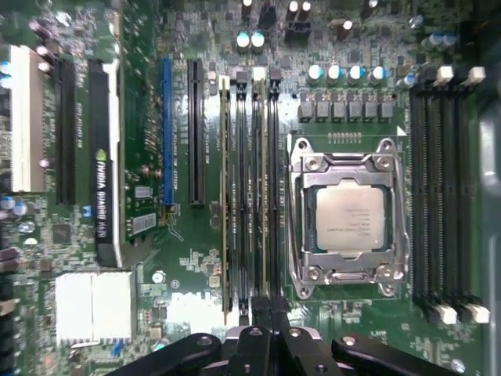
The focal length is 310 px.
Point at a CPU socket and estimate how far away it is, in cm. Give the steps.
Position in the image: (348, 218)
Endpoints: (347, 153), (347, 283)
Apparent span = 283 - 153 = 130 px
True span ≈ 8.3 cm
Depth = focal length * true span / apparent span = 310 * 8.3 / 130 = 19.8 cm
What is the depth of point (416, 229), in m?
0.200
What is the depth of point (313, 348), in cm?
9.9
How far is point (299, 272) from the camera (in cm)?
19.8
